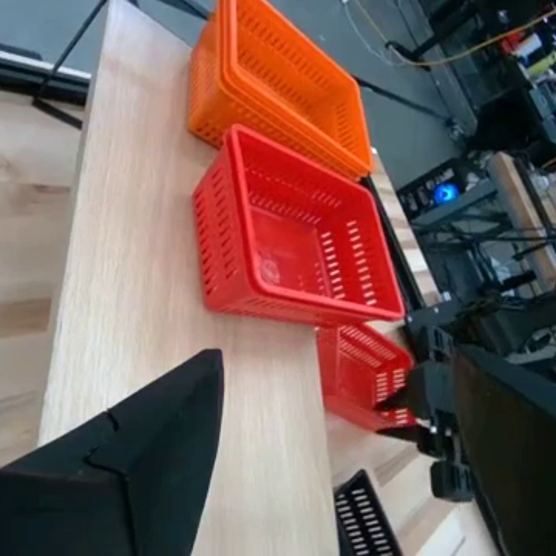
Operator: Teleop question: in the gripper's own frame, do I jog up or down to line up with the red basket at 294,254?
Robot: down
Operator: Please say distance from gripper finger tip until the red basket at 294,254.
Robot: 0.30 m
